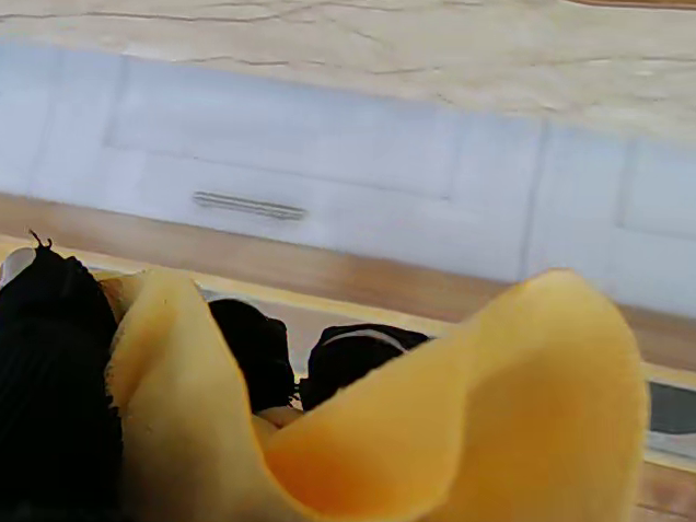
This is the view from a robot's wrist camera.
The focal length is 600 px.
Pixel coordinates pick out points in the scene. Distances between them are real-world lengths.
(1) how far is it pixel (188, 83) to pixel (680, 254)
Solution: Looks like 0.339 m.
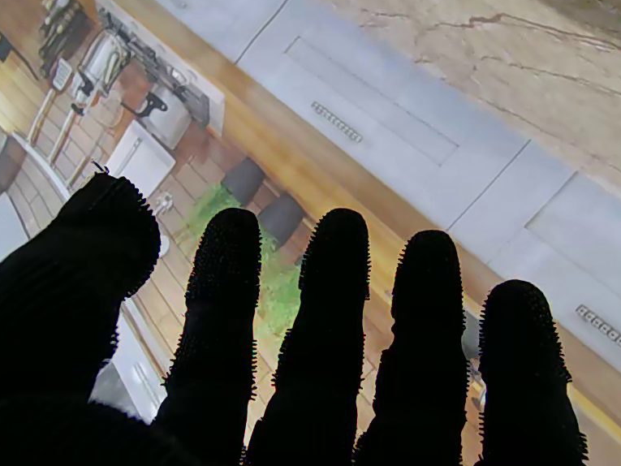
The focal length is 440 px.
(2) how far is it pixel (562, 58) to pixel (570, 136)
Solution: Looks like 0.106 m.
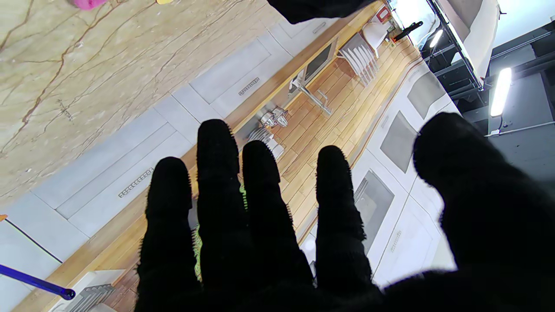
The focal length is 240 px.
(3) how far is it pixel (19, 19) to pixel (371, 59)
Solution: Looks like 0.901 m.
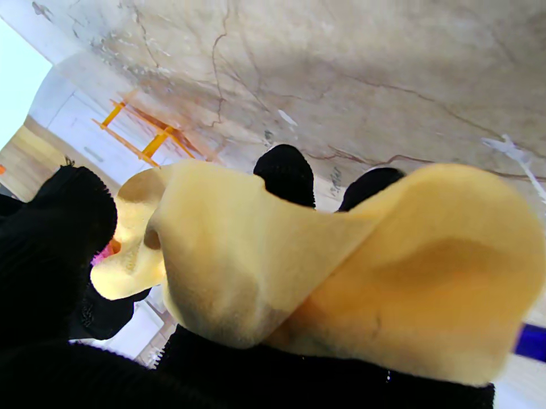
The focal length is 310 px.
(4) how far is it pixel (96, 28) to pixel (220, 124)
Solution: Looks like 0.131 m.
